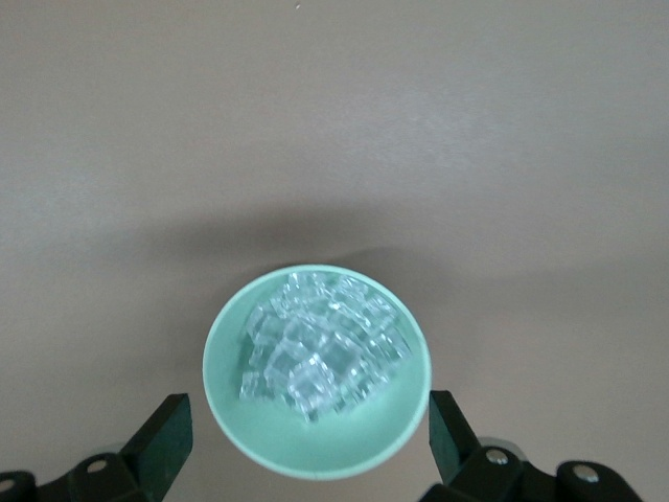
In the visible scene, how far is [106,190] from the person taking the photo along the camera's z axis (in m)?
0.28

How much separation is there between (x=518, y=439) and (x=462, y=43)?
0.28m

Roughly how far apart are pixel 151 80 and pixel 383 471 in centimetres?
32.2

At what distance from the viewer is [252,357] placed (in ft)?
0.86

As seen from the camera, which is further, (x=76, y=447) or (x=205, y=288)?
(x=76, y=447)

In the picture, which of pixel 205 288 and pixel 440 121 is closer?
pixel 440 121

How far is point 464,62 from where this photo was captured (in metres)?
0.25

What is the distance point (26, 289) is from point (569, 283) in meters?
0.38

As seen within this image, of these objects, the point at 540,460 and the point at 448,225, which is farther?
the point at 540,460

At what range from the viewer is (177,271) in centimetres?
28.4

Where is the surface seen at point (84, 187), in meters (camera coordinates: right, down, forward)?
(-0.174, -0.045, 0.276)

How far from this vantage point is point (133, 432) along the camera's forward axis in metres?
0.31

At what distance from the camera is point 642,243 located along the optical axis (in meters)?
0.27

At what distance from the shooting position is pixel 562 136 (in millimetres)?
260

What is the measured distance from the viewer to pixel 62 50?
26.1 centimetres

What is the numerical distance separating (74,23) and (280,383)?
0.879 feet

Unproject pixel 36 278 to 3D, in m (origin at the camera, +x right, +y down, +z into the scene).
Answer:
(-0.216, 0.019, 0.288)

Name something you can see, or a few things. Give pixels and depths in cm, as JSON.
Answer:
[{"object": "bowl", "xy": [315, 459], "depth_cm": 25.6}, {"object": "ice", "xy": [319, 351], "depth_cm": 26.1}]
